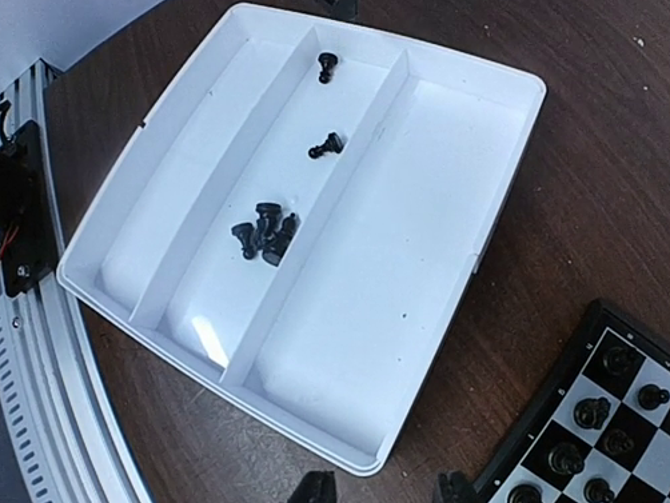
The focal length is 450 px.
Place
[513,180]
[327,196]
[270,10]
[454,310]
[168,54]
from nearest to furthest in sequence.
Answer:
[454,310] → [513,180] → [327,196] → [270,10] → [168,54]

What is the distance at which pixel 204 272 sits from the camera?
314 mm

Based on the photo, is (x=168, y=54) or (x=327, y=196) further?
(x=168, y=54)

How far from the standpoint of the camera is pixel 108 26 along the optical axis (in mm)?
484

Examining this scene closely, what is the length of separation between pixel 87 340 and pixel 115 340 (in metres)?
0.031

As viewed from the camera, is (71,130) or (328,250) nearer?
(328,250)

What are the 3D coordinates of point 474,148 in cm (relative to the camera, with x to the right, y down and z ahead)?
(9.6, -7.2, 29.9)

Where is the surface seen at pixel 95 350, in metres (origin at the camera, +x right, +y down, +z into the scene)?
(-0.191, 0.077, 0.320)

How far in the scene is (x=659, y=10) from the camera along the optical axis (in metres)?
0.309

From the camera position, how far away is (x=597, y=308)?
23.7 cm

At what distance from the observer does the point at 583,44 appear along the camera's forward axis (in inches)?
12.32

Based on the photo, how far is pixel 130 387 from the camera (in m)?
0.304

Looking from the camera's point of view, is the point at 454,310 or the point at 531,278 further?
the point at 531,278

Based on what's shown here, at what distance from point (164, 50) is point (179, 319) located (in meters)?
0.281

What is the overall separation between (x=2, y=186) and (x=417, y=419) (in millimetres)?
398

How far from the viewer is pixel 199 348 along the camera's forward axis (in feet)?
0.975

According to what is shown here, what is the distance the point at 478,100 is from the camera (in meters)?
0.311

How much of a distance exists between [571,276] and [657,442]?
0.120 metres

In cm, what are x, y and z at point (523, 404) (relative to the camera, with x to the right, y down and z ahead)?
(11.2, 9.3, 24.4)

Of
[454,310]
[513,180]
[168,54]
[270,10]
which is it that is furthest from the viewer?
[168,54]

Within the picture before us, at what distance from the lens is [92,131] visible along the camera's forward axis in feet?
1.307

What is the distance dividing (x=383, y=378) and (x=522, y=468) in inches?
3.89

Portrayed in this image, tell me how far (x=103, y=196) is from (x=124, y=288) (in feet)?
0.238
